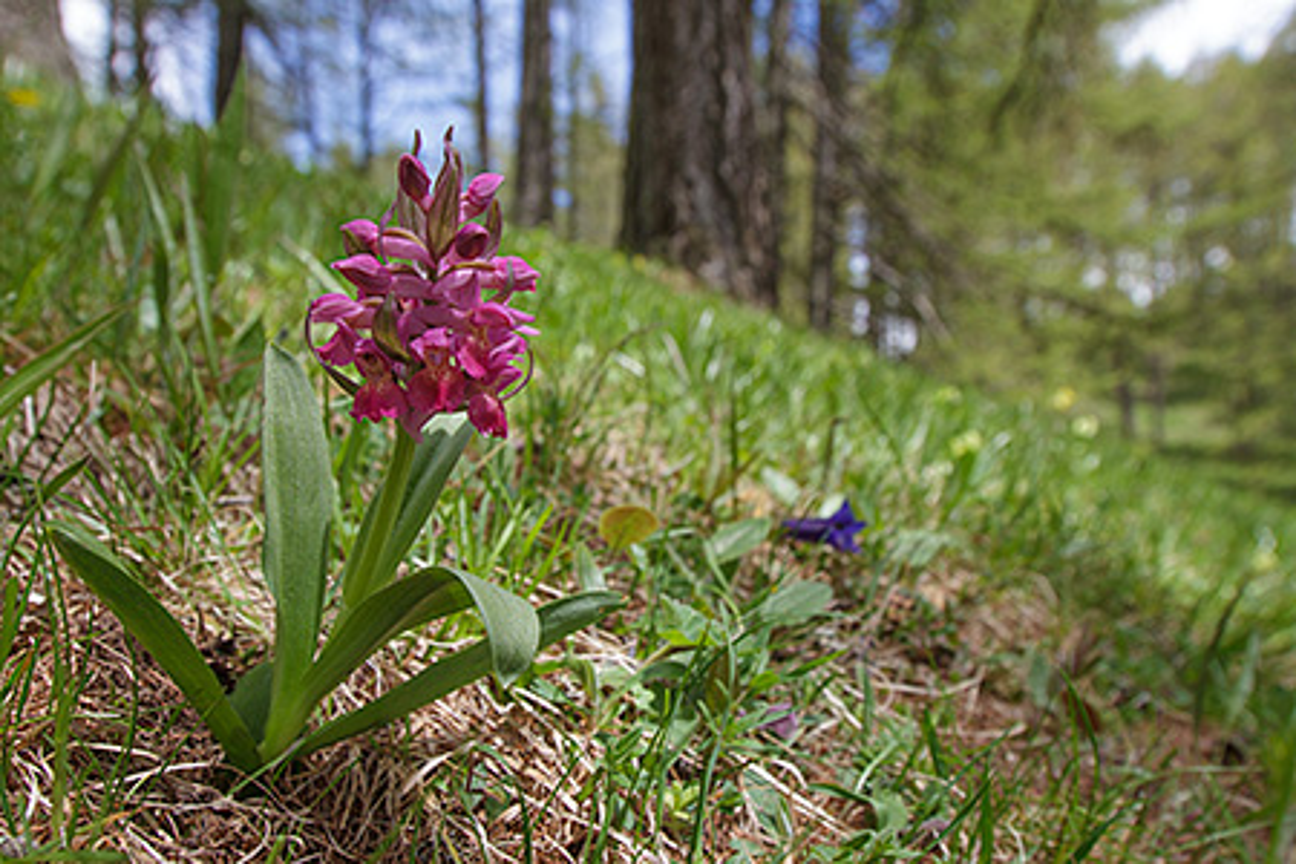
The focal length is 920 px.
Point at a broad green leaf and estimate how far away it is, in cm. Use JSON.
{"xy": [295, 514], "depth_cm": 18.4}
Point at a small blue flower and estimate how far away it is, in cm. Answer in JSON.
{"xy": [828, 528], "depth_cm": 27.4}
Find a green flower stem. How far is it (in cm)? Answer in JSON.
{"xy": [378, 528], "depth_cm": 17.1}
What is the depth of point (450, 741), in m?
0.199
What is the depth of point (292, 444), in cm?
18.6
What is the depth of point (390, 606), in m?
0.164
